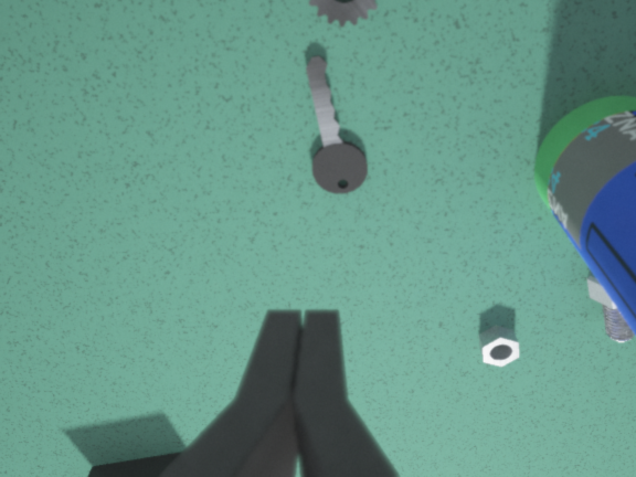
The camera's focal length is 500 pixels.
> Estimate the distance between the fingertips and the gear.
That's about 104 millimeters.
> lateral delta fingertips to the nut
It's 78 millimeters to the right.
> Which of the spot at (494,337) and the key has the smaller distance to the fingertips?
The key is nearest.
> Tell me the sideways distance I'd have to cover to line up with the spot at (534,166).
Estimate: 78 millimeters to the right.
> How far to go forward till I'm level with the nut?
The nut: 99 millimeters.
